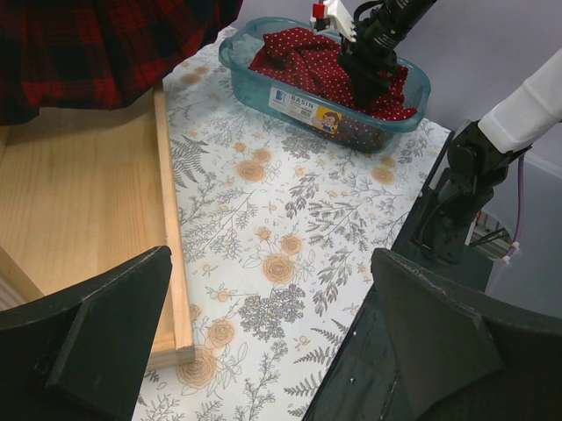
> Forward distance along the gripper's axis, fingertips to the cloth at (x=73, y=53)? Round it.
I'd say 0.35 meters.
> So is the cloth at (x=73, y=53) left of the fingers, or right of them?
Left.
